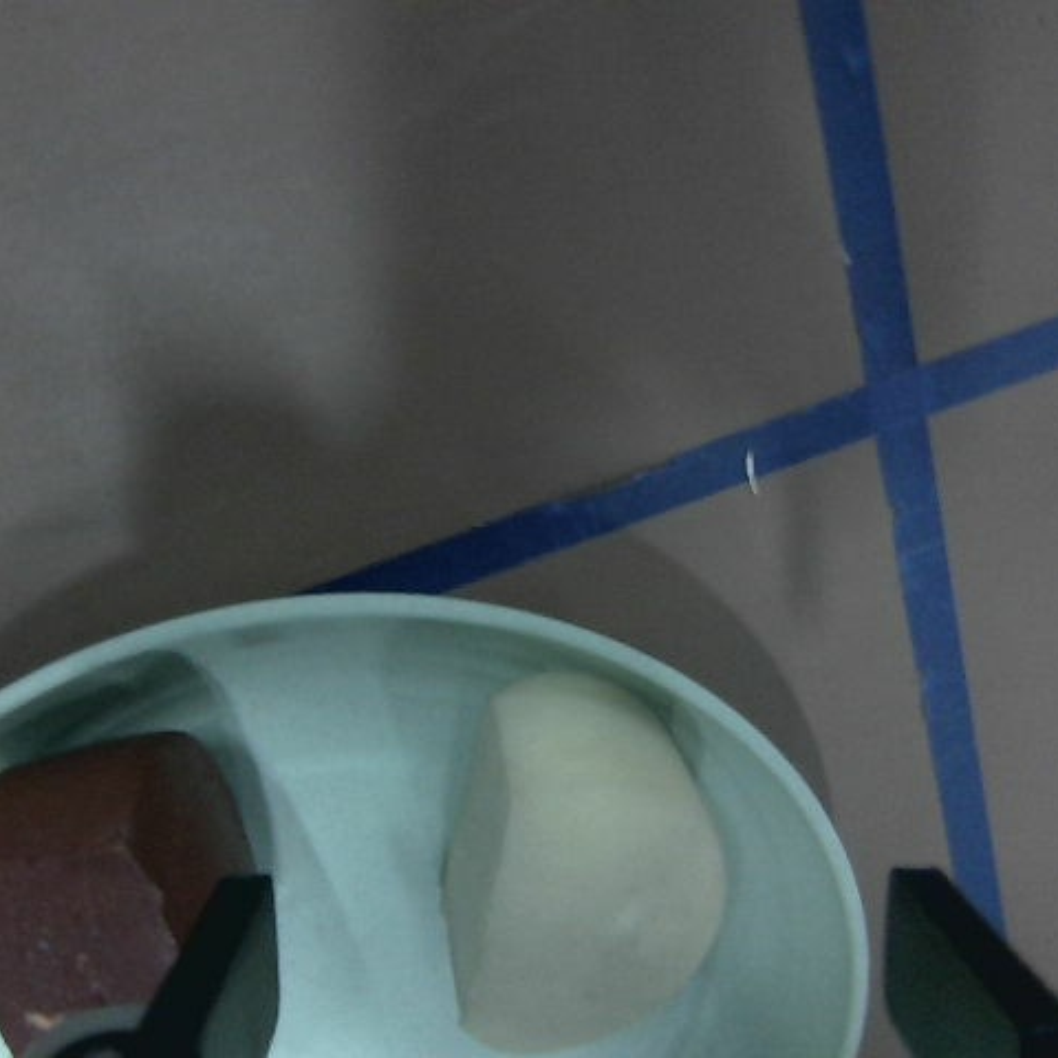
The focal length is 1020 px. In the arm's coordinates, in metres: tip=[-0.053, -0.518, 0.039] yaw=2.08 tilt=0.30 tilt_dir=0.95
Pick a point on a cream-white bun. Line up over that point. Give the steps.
Cream-white bun: pixel (580, 849)
Spot straight below the gripper: (574, 898)
Offset right in the picture ≈ 0.001 m
Offset up in the picture ≈ 0.010 m
Picture right, in the arm's axes = (cos(yaw), sin(yaw)) = (cos(2.08), sin(2.08)) = (-0.487, 0.873)
Picture up, in the arm's axes = (-sin(yaw), cos(yaw)) = (-0.873, -0.487)
Move = offset right × picture right + offset up × picture up = 0.001 × (-0.487, 0.873) + 0.010 × (-0.873, -0.487) = (-0.009, -0.004) m
Goal = tip + move = (-0.053, -0.518) + (-0.009, -0.004) = (-0.062, -0.522) m
Length of the move = √((-0.009)² + (-0.004)²) = 0.010 m
Already lined up (within 0.02 m)? 0.010 < 0.02, so yes
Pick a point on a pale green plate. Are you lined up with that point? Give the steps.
Pale green plate: pixel (355, 686)
Spot straight below the gripper: (574, 898)
Offset right in the picture ≈ -0.033 m
Offset up in the picture ≈ 0.021 m
Picture right, in the arm's axes = (cos(yaw), sin(yaw)) = (cos(2.08), sin(2.08)) = (-0.487, 0.873)
Picture up, in the arm's axes = (-sin(yaw), cos(yaw)) = (-0.873, -0.487)
Move = offset right × picture right + offset up × picture up = -0.033 × (-0.487, 0.873) + 0.021 × (-0.873, -0.487) = (-0.002, -0.039) m
Goal = tip + move = (-0.053, -0.518) + (-0.002, -0.039) = (-0.055, -0.557) m
Length of the move = √((-0.002)² + (-0.039)²) = 0.039 m
Lined up (within 0.02 m)? 0.039 ≥ 0.02, so no
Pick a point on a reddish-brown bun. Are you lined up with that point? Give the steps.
Reddish-brown bun: pixel (91, 882)
Spot straight below the gripper: (574, 898)
Offset right in the picture ≈ -0.071 m
Offset up in the picture ≈ 0.013 m
Picture right, in the arm's axes = (cos(yaw), sin(yaw)) = (cos(2.08), sin(2.08)) = (-0.487, 0.873)
Picture up, in the arm's axes = (-sin(yaw), cos(yaw)) = (-0.873, -0.487)
Move = offset right × picture right + offset up × picture up = -0.071 × (-0.487, 0.873) + 0.013 × (-0.873, -0.487) = (0.023, -0.068) m
Goal = tip + move = (-0.053, -0.518) + (0.023, -0.068) = (-0.030, -0.586) m
Length of the move = √(0.023² + (-0.068)²) = 0.072 m
Lined up (within 0.02 m)? 0.072 ≥ 0.02, so no
